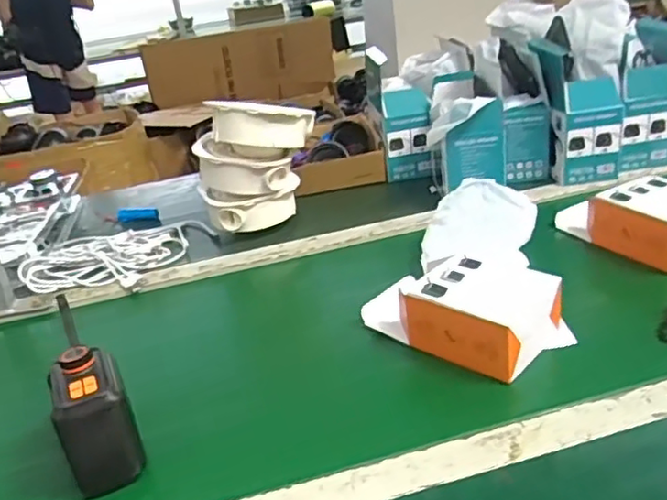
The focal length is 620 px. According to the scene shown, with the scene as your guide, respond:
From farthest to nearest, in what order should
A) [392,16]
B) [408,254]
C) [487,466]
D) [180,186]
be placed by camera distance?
[392,16] > [180,186] > [408,254] > [487,466]

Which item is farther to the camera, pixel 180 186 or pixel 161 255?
pixel 180 186

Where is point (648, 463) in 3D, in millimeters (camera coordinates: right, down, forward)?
(226, 154, 443)

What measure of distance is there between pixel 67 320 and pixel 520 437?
1.304ft

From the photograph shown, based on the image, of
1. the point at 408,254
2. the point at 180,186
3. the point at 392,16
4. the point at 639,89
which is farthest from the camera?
the point at 392,16

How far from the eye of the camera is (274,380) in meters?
0.811

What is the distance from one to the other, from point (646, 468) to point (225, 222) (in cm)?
62.2

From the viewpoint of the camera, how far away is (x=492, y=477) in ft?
1.466

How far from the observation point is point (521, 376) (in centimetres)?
57.9

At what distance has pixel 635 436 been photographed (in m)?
0.467

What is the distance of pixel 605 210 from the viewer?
752 millimetres

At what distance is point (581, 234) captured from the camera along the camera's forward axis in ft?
2.666

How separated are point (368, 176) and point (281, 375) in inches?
15.41

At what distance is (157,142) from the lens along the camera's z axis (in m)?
2.412

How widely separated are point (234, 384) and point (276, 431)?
0.094 m

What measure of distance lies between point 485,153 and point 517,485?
21.70 inches

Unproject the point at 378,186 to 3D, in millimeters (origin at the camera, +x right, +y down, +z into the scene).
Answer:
(78, -109, 1054)

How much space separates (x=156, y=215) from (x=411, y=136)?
1.471 feet

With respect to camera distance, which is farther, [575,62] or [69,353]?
[575,62]

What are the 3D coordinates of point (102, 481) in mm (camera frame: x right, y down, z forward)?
(-180, 180, 480)

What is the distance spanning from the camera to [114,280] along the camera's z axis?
0.839 m

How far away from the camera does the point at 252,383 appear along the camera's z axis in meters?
0.819

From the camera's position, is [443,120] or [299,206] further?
[299,206]
